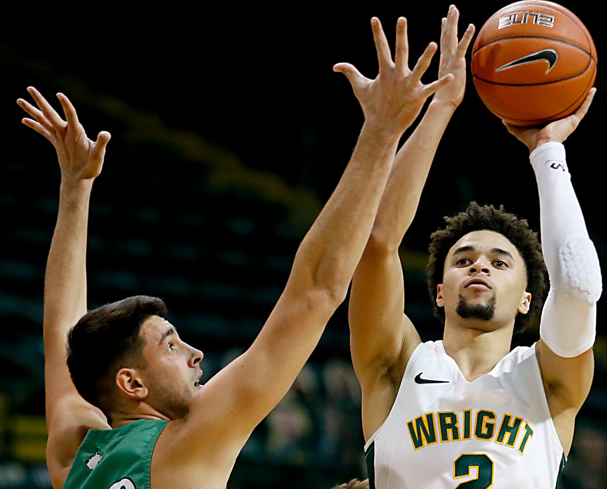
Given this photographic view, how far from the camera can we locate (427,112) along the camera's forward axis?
20.1ft

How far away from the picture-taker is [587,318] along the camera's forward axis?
545 centimetres

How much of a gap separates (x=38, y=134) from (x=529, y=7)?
15.4 meters

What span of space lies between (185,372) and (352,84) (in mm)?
1307

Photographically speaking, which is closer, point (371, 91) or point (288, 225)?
point (371, 91)

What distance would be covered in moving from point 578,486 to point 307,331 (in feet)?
39.9

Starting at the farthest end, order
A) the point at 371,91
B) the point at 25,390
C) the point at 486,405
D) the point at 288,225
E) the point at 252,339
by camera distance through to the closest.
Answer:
the point at 288,225 > the point at 252,339 > the point at 25,390 > the point at 486,405 > the point at 371,91

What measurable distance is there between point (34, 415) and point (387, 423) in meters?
9.13

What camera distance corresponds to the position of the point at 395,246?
5.96m

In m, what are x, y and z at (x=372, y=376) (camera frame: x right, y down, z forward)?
(0.25, 0.47, 6.12)

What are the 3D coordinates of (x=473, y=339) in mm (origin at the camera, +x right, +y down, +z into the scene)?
(623, 350, 6252)

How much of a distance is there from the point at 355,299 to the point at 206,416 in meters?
1.10

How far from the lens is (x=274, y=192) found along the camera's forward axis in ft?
81.1

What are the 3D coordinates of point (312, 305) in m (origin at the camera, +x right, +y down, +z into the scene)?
(0.02, 0.17, 4.72)

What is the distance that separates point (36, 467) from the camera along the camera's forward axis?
13337 mm

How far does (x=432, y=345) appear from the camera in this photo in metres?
6.34

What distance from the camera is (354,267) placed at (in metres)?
4.78

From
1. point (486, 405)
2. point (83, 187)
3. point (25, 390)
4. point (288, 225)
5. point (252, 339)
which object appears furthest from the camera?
point (288, 225)

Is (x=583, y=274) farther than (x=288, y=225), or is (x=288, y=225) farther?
(x=288, y=225)

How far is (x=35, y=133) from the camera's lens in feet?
71.2

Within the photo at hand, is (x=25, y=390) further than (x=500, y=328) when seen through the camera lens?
Yes

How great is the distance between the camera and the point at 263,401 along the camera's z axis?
4854 mm

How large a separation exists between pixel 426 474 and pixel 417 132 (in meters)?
1.24
